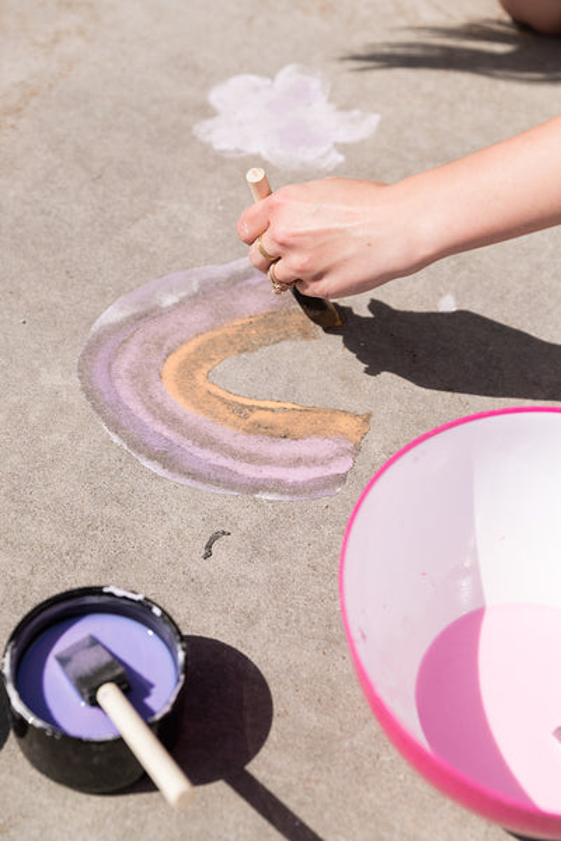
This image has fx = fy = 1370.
What distance separates the wooden brush handle at pixel column 145, row 746 from the camera? [inches] No need to be exact. Number only.
33
